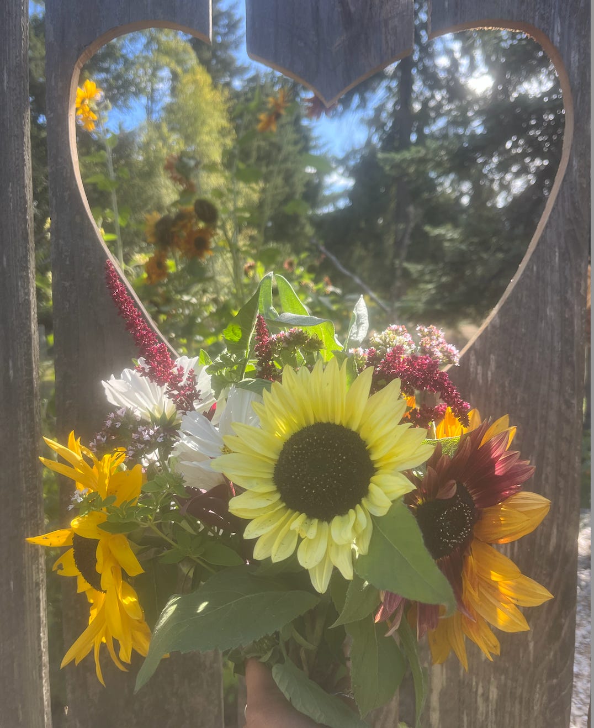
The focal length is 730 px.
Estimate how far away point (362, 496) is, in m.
0.453
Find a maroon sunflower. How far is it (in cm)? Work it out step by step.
Location: (465, 537)
Edges: (463, 664), (487, 423)
Apparent size = √((487 − 463)² + (664 − 423)²) = 242 px
Physical size ≈ 16.3 cm
Distance = focal length × physical size / apparent size = 730 × 16.3 / 242 = 49.2 cm
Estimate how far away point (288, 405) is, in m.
0.477
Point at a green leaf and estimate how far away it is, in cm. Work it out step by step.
Location: (223, 616)
Edges: (150, 642), (309, 592)
Apparent size = √((309 − 150)² + (642 − 592)²) = 167 px
Physical size ≈ 10.7 cm
Distance = focal length × physical size / apparent size = 730 × 10.7 / 167 = 46.8 cm
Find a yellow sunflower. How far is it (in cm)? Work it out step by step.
Location: (99, 554)
Edges: (73, 432), (101, 681)
Apparent size = √((101 − 73)² + (681 − 432)²) = 251 px
Physical size ≈ 17.8 cm
Distance = focal length × physical size / apparent size = 730 × 17.8 / 251 = 51.8 cm
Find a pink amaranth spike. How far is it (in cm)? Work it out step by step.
Location: (150, 347)
Edges: (105, 262), (190, 409)
Apparent size = √((190 − 105)² + (409 − 262)²) = 170 px
Physical size ≈ 12.6 cm
Distance = focal length × physical size / apparent size = 730 × 12.6 / 170 = 54.1 cm
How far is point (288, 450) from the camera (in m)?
0.471
